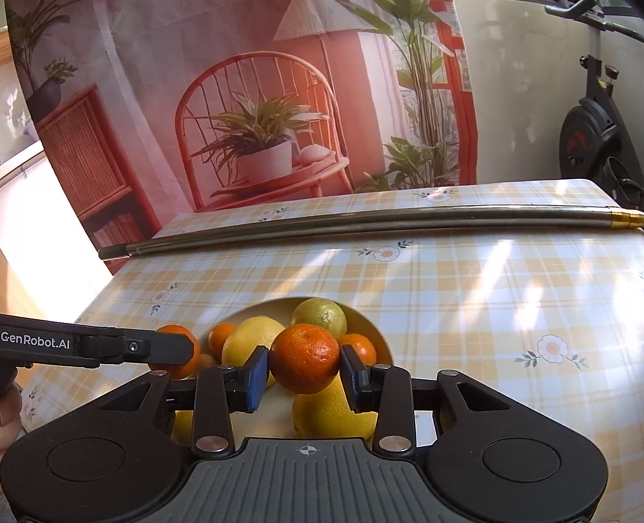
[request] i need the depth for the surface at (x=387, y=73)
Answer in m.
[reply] 0.728
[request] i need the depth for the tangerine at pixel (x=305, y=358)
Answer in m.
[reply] 0.122
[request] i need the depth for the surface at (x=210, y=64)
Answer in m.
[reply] 0.577
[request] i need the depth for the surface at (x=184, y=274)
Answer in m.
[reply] 0.444
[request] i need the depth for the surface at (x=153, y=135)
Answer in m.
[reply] 0.614
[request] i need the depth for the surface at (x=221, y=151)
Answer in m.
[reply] 0.696
